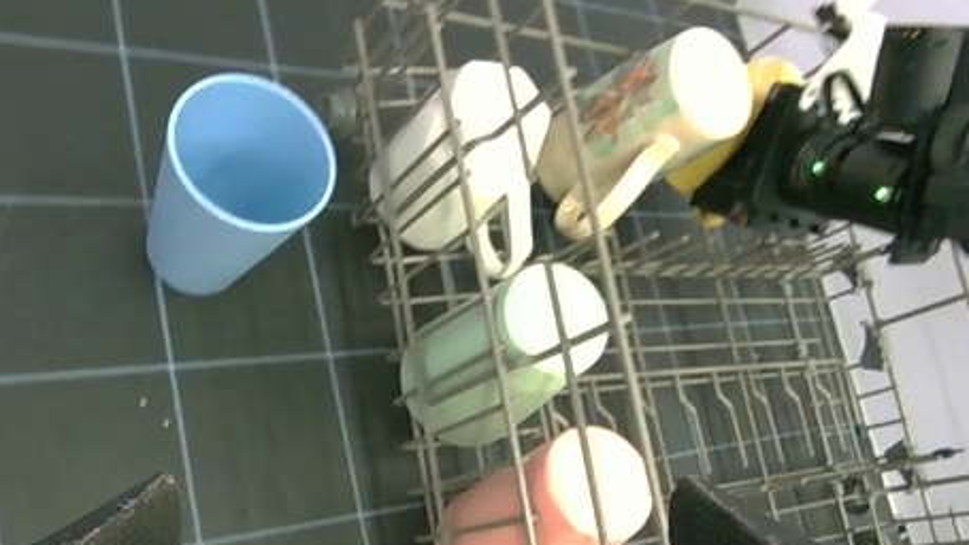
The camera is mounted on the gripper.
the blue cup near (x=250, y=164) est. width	8.2 centimetres
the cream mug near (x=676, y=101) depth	52.3 centimetres
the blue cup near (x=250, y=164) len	12.5 centimetres
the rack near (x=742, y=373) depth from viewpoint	74.7 centimetres
